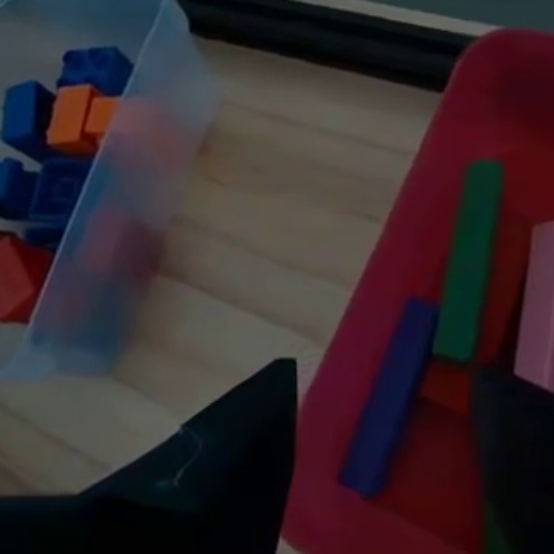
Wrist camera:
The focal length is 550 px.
Cropping slivers off the image's lower edge, which object is lost sooner, the small blue plastic brick at column 384, row 420 or the long green bar at column 481, row 190?
=> the small blue plastic brick
Suppose the gripper picks items starting from the bottom of the frame and working up. Which of the long green bar at column 481, row 190 or the pink bar at column 549, row 355 does it pick second?
=> the long green bar
Measuring each object's horizontal distance from the right edge of the image, which is farther, the orange block at column 69, row 138 or the long green bar at column 481, row 190?
=> the orange block
Pulling a string tight with the orange block at column 69, row 138 as the anchor and the pink bar at column 549, row 355 as the far end, which way does it stretch in the image, left or right?
=> right
Rotating the picture 90 degrees counterclockwise, which would sit farther left, the orange block at column 69, row 138 or the small blue plastic brick at column 384, row 420?
=> the orange block
Suppose the long green bar at column 481, row 190 and a cup placed at the exact middle of the image trade positions. Which way does the cup travel, left or right?
=> right
